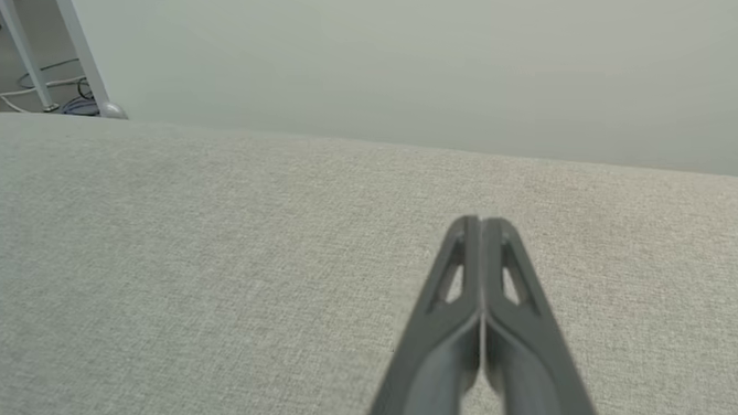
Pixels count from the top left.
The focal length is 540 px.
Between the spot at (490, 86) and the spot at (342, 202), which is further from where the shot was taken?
The spot at (490, 86), I'd say.
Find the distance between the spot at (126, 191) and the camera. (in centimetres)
That's 42.5 centimetres.
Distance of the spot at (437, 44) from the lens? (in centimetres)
Looks like 63.2 centimetres.
